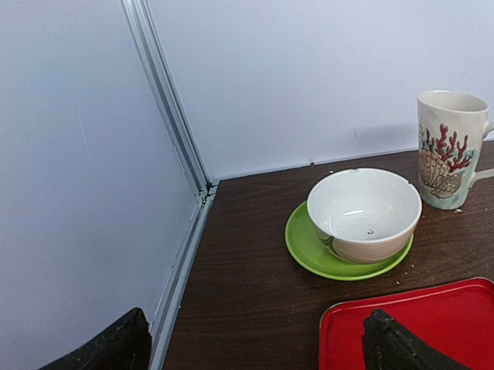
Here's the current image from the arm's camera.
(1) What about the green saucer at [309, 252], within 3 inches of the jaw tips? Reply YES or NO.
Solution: NO
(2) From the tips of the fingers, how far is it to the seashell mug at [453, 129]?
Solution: 10.8 inches
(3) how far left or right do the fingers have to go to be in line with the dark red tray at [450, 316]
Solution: 7.1 inches to the right
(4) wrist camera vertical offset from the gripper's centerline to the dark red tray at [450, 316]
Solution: 3.5 inches down
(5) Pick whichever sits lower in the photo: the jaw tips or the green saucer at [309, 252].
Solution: the jaw tips
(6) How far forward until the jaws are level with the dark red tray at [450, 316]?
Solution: 2.0 inches
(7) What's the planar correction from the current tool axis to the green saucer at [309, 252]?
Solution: 2.4 inches to the right, 3.5 inches down
